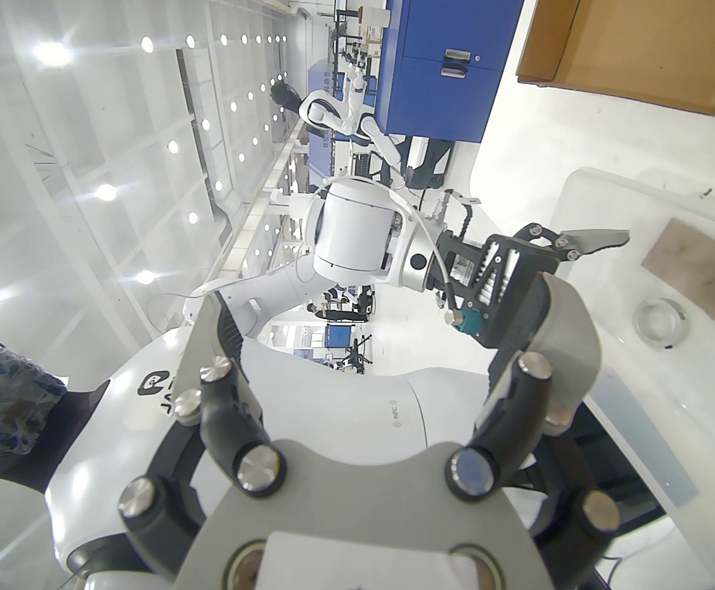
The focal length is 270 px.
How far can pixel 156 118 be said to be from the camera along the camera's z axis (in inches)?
135.91

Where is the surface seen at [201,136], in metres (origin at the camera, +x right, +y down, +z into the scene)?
(-2.519, -2.586, 4.279)

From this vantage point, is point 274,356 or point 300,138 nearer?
point 274,356

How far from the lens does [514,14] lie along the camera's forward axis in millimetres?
905

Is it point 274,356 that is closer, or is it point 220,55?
point 274,356

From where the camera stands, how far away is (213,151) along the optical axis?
449.0 cm

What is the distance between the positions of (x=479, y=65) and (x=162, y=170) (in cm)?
417.4

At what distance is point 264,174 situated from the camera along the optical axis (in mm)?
5445

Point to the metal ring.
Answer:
[640, 324]

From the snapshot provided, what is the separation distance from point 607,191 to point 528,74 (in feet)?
0.76

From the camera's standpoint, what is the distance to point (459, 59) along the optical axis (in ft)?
3.22

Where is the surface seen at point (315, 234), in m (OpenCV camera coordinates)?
(-0.045, -0.068, 0.293)

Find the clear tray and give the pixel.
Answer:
[576,200]

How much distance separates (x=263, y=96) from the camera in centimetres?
523.1

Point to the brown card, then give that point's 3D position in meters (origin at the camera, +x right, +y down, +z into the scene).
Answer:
(688, 263), at (0.322, -0.031, 0.237)

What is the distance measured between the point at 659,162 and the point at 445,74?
109.1 centimetres

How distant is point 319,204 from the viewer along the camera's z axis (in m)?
0.28

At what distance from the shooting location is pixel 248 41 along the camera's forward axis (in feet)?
15.65

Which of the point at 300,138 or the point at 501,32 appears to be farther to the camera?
the point at 300,138

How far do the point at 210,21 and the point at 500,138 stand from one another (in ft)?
19.18
